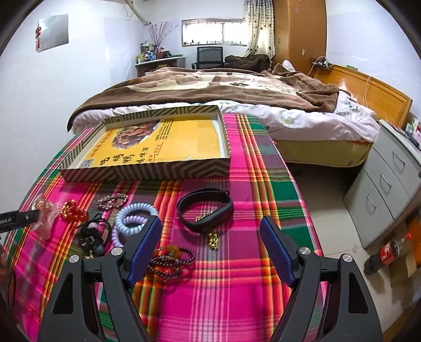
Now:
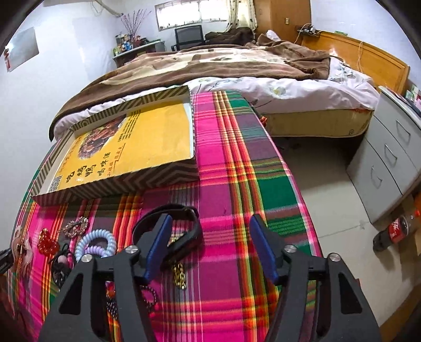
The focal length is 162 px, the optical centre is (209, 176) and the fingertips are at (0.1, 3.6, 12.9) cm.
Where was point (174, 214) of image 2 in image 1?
[212, 195]
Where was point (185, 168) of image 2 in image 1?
[222, 165]
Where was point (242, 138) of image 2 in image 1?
[259, 153]
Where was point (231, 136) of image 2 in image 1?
[251, 150]
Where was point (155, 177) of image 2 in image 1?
[197, 169]
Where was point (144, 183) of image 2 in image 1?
[186, 172]
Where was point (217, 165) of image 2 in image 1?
[241, 168]
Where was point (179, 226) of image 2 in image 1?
[209, 205]
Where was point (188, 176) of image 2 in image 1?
[222, 172]
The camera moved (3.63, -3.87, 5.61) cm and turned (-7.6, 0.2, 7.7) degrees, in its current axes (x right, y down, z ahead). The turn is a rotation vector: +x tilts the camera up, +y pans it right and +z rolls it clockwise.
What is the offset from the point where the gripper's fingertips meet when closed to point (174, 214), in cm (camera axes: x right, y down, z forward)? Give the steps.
In image 1: (212, 195)
Lens distortion: small
Without the rotation = (212, 195) rotated by (7.6, -0.2, -7.7) degrees = (212, 173)
Shift in y = 173 − 214 = -41 px
Pixels from centre = 173 − 176 = -3 px
Depth = (focal length × move down − pixels from centre × move ahead) / shift = (162 × (-3.87) − (-3) × 5.61) / (-41) = (-626.94 − (-16.83)) / (-41) = -610.11 / (-41) = 14.9 cm
Right of the camera = (x − centre x) × depth / focal length = (174 − 209) × 14.9 / 162 = -3.2 cm
Down from the camera = (y − centre y) × depth / focal length = (214 − 176) × 14.9 / 162 = 3.5 cm
Offset = (right, down, depth) − fingertips = (-3.2, 3.5, 14.9) − (0.1, 3.6, 12.9) = (-3.3, -0.1, 2.0) cm
Between the fingers? no
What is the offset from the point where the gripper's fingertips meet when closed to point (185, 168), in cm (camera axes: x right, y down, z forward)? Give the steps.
In image 1: (222, 165)
Lens distortion: small
Without the rotation = (222, 165) rotated by (7.6, -0.2, -7.7) degrees = (219, 142)
Shift in x = 219 − 185 = 34 px
Pixels from centre = 219 − 209 = 10 px
Depth = (focal length × move right − pixels from centre × move ahead) / shift = (162 × 3.63 − 10 × 5.61) / 34 = (588.06 − 56.1) / 34 = 531.96 / 34 = 15.6 cm
Right of the camera = (x − centre x) × depth / focal length = (185 − 209) × 15.6 / 162 = -2.3 cm
Down from the camera = (y − centre y) × depth / focal length = (168 − 176) × 15.6 / 162 = -0.8 cm
Offset = (right, down, depth) − fingertips = (-2.3, -0.8, 15.6) − (0.1, 3.6, 12.9) = (-2.4, -4.4, 2.7) cm
Between the fingers? no
